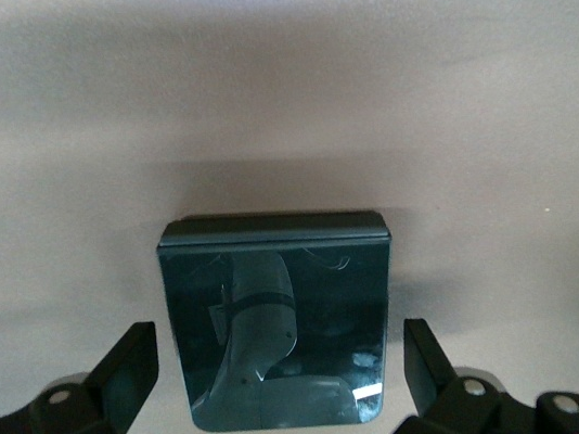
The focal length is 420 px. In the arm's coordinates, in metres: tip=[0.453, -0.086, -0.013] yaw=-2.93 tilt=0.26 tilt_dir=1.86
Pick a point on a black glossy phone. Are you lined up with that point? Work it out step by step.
Black glossy phone: pixel (274, 320)
Spot straight below the gripper: (280, 328)
Error right in the picture ≈ 0.000 m
Error up in the picture ≈ 0.023 m
Picture right, in the arm's axes = (cos(yaw), sin(yaw)) = (cos(-2.93), sin(-2.93)) = (-0.978, -0.210)
Picture up, in the arm's axes = (-sin(yaw), cos(yaw)) = (0.210, -0.978)
Move = error right × picture right + error up × picture up = 0.000 × (-0.978, -0.210) + 0.023 × (0.210, -0.978) = (0.005, -0.022) m
Target = tip + move = (0.453, -0.086) + (0.005, -0.022) = (0.458, -0.108) m
Length of the move = √(0.005² + (-0.022)²) = 0.023 m
Lined up (within 0.02 m)? 0.023 ≥ 0.02, so no
